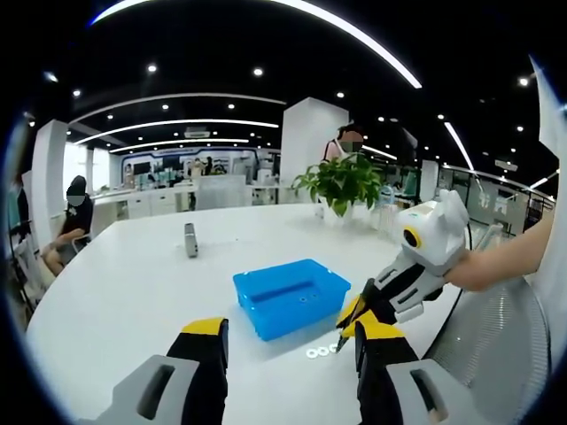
* **the tweezers seen at [341, 342] distance from viewpoint:** 0.201 m
* **depth reading for the blue container seen at [291, 297]:** 0.336 m
* **greater camera distance (the surface at [201, 341], the surface at [300, 133]):** the surface at [300, 133]
* **the surface at [333, 122] depth estimate:** 2.990 m
